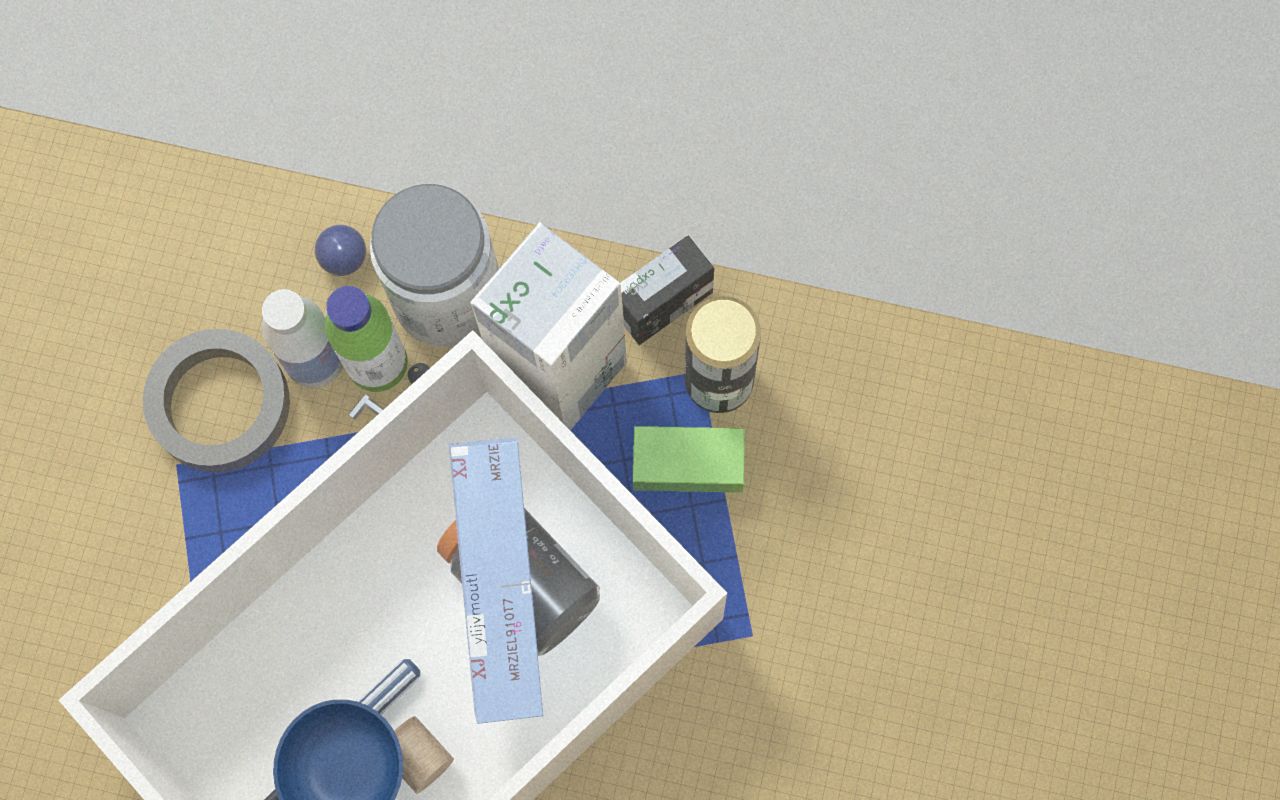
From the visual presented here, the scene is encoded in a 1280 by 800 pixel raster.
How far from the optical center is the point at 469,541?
135.4 cm

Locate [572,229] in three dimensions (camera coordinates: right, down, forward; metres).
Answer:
(-0.084, -0.212, 2.445)

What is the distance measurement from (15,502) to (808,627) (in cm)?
60.8

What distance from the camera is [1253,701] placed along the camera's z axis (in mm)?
1442

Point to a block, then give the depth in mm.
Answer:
[688, 459], 1464 mm

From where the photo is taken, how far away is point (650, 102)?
2487mm

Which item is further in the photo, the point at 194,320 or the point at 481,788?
the point at 194,320

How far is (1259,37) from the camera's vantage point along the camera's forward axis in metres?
2.50

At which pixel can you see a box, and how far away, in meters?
(496, 580), 1.358 meters

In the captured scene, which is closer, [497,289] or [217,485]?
[497,289]

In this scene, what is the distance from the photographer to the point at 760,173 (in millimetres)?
2460

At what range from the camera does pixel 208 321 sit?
1530mm

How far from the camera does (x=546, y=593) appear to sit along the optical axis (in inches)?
54.91

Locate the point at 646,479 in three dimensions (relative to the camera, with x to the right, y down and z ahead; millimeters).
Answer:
(5, 59, 1460)

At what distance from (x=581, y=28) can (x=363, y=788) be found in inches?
53.03

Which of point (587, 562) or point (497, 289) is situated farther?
point (587, 562)

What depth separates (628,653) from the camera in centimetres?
145.4

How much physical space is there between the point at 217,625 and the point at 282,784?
131mm

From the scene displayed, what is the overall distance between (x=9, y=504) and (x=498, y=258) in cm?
41.7
